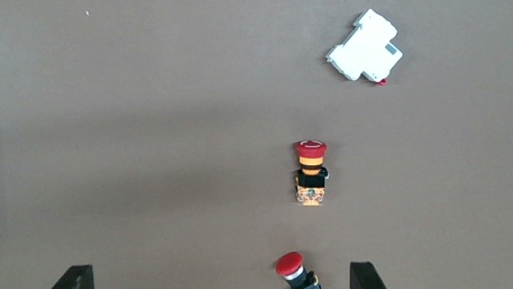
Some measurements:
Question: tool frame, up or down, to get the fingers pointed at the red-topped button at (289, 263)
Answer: It's down.

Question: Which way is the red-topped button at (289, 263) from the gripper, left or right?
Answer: Right, that's it.

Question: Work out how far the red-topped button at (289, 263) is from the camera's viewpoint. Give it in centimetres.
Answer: The depth is 56 centimeters.

